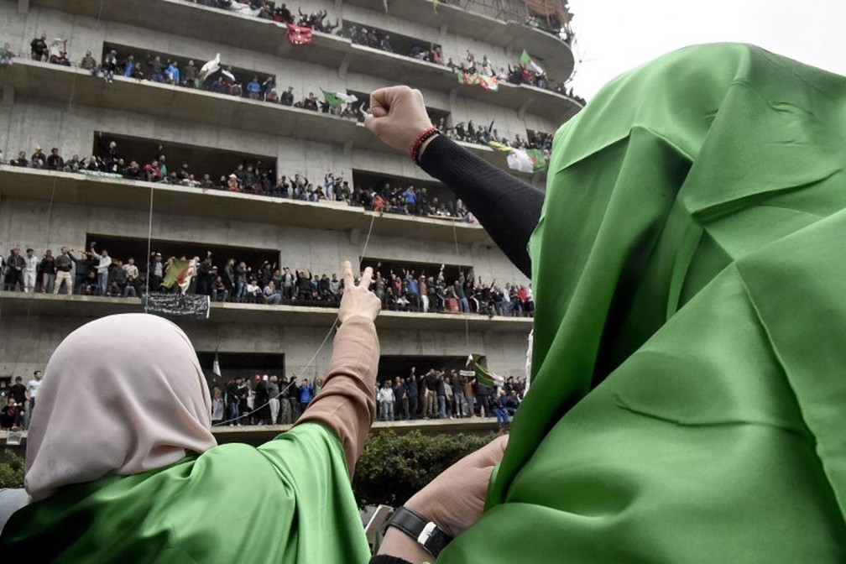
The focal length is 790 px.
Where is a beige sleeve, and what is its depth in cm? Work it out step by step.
Position in the image: (349, 387)
Endpoints: (349, 475), (359, 316)
Span in the image = √((359 - 349)² + (475 - 316)²) = 159 px
Real span ≈ 29.0 cm
Depth = focal length · real span / span in the image = 790 · 29.0 / 159 = 144.1 cm
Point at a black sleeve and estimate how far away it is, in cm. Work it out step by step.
Position in the image: (488, 196)
Endpoints: (432, 140), (530, 275)
Span in the image = √((530 - 432)² + (275 - 140)²) = 167 px
Real span ≈ 26.5 cm
Depth = focal length · real span / span in the image = 790 · 26.5 / 167 = 125.4 cm
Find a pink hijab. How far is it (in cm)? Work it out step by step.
Position in the image: (117, 404)
Endpoints: (23, 481), (193, 347)
Span in the image = √((193 - 23)² + (481 - 347)²) = 216 px
Real span ≈ 31.8 cm
Depth = focal length · real span / span in the image = 790 · 31.8 / 216 = 116.3 cm
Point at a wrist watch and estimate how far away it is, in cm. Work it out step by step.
Position in the image: (420, 530)
Endpoints: (394, 514), (446, 545)
Span in the image = √((446 - 394)² + (545 - 514)²) = 61 px
Real span ≈ 6.5 cm
Depth = focal length · real span / span in the image = 790 · 6.5 / 61 = 84.2 cm
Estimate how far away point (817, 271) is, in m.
0.64
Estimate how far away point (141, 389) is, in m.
1.18
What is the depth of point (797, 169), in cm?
72.0
